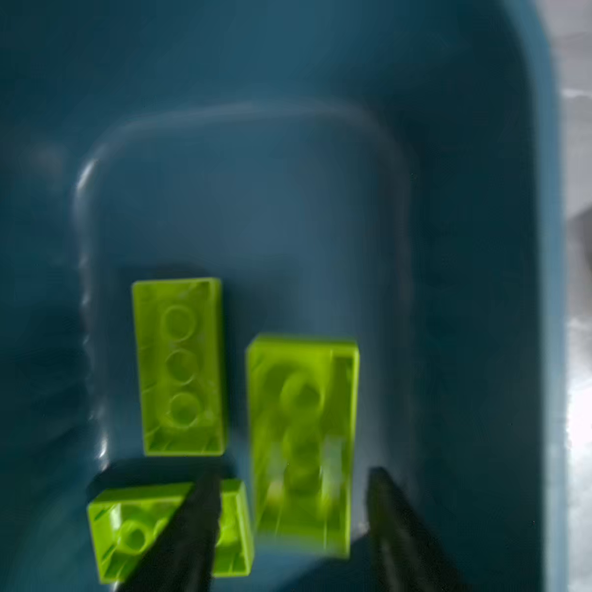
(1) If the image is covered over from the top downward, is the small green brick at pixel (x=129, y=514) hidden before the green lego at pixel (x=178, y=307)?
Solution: no
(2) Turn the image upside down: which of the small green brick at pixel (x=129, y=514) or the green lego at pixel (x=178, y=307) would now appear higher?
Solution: the small green brick
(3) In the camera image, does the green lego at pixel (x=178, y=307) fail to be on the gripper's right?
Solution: yes
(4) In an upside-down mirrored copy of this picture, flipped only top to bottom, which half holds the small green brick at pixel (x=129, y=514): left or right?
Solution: left
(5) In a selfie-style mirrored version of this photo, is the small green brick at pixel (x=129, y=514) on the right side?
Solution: yes
